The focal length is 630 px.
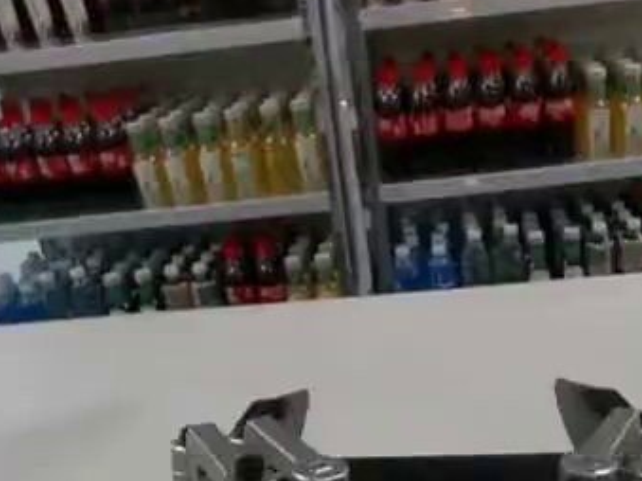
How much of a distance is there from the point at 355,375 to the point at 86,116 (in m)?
1.17

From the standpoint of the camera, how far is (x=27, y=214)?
152.9 centimetres

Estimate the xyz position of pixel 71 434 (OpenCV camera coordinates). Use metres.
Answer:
(-0.197, 0.156, 0.531)

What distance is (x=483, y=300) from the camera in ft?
2.07

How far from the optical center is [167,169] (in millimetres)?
1449

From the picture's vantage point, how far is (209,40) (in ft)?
4.41

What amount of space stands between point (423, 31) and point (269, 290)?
2.346 feet

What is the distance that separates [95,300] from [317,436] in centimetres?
121.5

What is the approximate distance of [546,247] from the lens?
140.9 centimetres

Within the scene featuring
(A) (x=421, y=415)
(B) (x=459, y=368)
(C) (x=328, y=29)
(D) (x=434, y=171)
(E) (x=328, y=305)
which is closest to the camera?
(A) (x=421, y=415)

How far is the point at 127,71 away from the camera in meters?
1.69

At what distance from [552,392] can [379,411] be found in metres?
0.13

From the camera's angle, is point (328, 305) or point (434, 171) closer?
point (328, 305)

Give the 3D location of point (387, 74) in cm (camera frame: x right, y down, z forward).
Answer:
(14.5, -35.0, 134.1)

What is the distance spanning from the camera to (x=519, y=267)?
1.36 meters

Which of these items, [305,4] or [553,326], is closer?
[553,326]

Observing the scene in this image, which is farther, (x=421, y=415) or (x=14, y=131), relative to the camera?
(x=14, y=131)

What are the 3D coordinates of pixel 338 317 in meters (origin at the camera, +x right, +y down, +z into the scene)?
(0.020, 0.079, 0.649)

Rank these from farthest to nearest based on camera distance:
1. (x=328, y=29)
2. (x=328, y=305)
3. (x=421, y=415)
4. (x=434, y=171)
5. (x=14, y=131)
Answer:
(x=14, y=131) > (x=434, y=171) > (x=328, y=29) > (x=328, y=305) > (x=421, y=415)

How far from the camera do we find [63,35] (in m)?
1.45

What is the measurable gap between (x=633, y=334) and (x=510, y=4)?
2.991 feet

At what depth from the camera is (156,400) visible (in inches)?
21.91

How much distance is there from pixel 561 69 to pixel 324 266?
2.186ft
